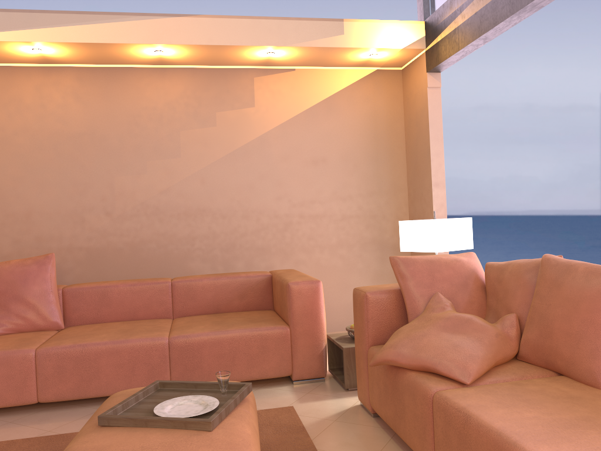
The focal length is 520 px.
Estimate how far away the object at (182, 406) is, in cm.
194.7
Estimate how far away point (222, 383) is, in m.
2.073
